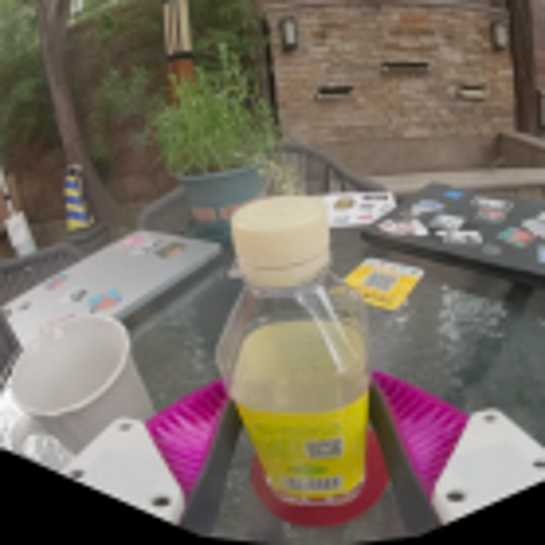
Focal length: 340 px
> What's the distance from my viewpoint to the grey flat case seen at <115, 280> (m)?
0.430
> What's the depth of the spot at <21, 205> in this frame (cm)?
346.1
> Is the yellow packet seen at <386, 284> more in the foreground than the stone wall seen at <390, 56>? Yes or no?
yes
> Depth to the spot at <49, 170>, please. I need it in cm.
320.1
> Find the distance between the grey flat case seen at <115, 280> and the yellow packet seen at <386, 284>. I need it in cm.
34.4
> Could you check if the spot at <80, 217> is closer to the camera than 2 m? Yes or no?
no
